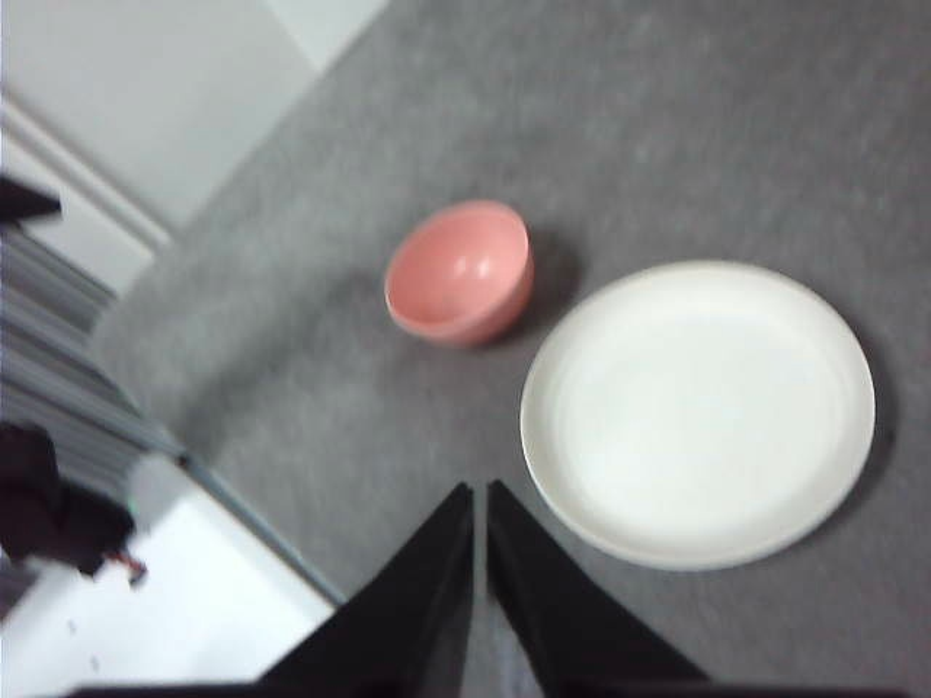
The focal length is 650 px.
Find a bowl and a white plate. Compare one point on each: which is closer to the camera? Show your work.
Bowl: at (460, 275), depth ≈ 54.9 cm
White plate: at (696, 403), depth ≈ 41.0 cm
Compare the depths: 41.0 < 54.9
Closer: white plate
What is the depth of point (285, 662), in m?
0.07
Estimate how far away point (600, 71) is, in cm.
62.6
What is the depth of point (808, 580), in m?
0.34
